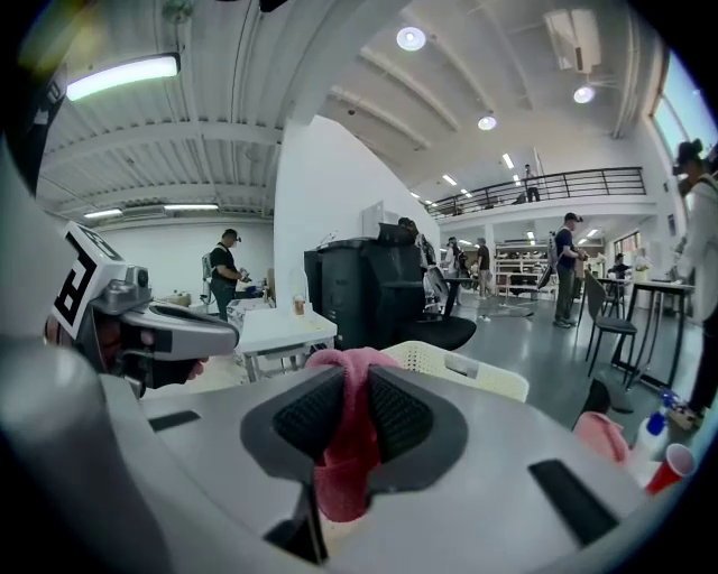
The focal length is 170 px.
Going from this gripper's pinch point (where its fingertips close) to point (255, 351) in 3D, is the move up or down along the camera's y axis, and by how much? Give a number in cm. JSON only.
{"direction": "down", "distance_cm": 25.2}

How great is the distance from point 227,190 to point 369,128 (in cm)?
510.7

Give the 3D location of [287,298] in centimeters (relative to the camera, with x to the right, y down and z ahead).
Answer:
(-64.6, 13.2, 143.2)

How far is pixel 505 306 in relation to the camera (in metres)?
3.067

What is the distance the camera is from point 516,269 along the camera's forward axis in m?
4.087

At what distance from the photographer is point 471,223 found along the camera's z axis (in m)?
4.834

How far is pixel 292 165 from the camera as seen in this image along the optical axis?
138.1 centimetres

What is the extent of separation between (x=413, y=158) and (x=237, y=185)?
671.7 cm

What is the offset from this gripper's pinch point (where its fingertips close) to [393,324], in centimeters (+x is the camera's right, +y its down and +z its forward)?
(19.0, 17.4, 81.0)

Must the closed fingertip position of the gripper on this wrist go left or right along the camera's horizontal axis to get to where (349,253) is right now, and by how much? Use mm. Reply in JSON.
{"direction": "left", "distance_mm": 75}

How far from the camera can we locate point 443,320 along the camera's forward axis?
1073 mm

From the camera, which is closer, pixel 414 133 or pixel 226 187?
pixel 226 187

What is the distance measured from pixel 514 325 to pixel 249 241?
5.713 m

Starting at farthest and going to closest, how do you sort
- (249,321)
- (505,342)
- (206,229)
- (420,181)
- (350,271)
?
(420,181) → (206,229) → (505,342) → (350,271) → (249,321)

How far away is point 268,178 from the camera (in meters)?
2.555

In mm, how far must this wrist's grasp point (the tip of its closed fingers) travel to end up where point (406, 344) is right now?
295

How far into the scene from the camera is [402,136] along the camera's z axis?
5.000 meters

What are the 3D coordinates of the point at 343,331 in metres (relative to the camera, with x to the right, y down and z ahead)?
(-0.132, 0.379, 1.319)

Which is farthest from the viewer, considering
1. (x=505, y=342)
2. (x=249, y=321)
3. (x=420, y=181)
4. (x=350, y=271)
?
(x=420, y=181)

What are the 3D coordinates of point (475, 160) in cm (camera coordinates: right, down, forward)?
(410.6, -441.4, 454.4)

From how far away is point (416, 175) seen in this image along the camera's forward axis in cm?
619.1

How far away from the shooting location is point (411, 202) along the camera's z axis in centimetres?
357.8

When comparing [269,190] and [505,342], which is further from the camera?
[269,190]

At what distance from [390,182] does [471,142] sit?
458.2 cm

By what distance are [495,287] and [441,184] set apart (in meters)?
4.779

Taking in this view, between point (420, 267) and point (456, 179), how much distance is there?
687.3cm
